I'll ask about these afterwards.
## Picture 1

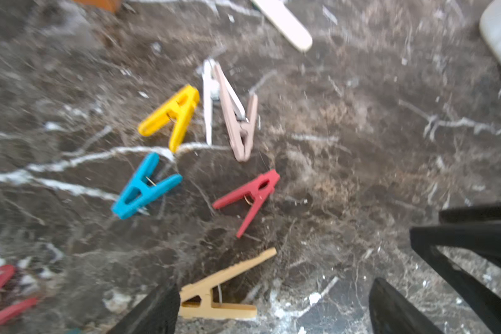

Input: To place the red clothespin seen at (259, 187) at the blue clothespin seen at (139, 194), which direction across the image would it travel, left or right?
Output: Left.
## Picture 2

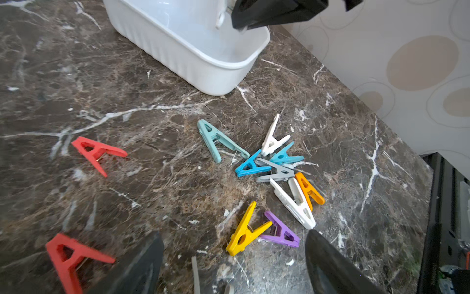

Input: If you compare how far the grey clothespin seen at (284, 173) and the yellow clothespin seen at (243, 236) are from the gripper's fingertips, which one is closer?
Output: The yellow clothespin.
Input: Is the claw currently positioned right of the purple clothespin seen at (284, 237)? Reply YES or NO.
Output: NO.
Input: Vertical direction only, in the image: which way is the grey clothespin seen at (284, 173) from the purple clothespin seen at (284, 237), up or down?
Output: Up.
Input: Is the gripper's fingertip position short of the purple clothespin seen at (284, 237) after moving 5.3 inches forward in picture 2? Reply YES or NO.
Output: NO.
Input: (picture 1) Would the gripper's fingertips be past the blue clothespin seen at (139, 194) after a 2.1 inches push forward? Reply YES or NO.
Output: NO.
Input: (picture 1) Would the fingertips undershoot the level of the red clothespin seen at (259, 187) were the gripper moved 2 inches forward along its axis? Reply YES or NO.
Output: YES.
